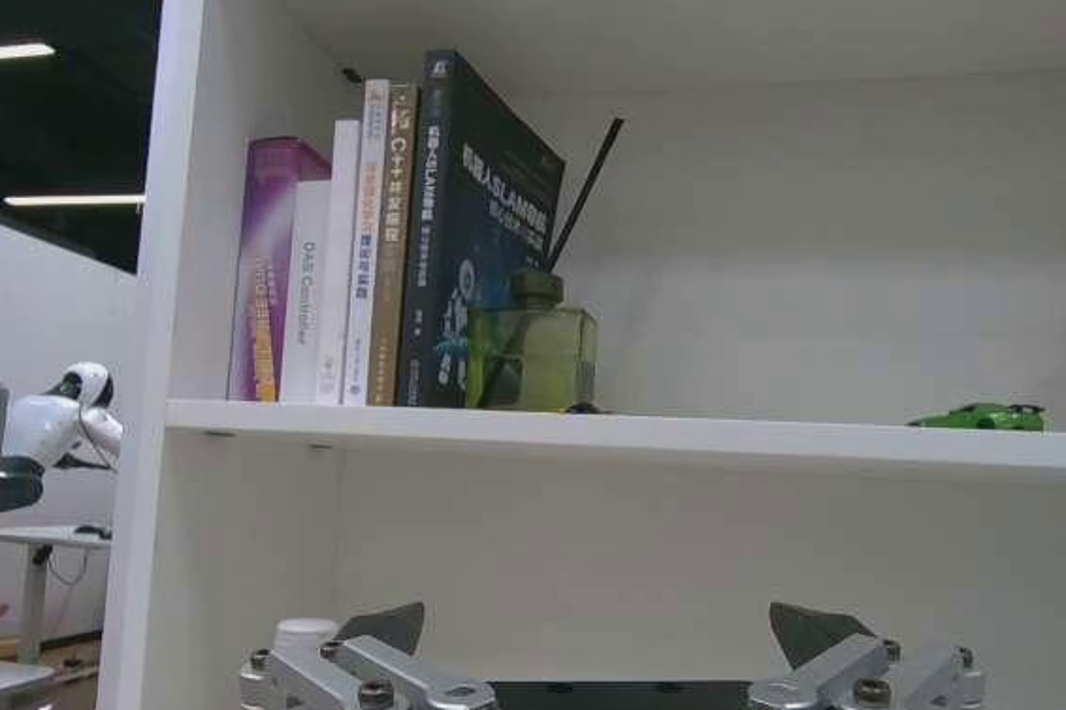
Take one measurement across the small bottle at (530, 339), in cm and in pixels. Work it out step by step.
Actual size ≈ 9.3 cm
Endpoints: (469, 338), (593, 342)
Size in pixels = √((593 − 469)² + (342 − 338)²) = 124 px
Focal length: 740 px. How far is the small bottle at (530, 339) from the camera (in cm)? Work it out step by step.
Distance = focal length × actual size ÷ size in pixels = 740 × 9.3 ÷ 124 = 55.5 cm
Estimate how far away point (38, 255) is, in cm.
378.2
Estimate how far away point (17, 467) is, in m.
2.442
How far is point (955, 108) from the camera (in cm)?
60.3
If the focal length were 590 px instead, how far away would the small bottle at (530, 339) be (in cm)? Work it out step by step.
Distance = focal length × actual size ÷ size in pixels = 590 × 9.3 ÷ 124 = 44.2 cm
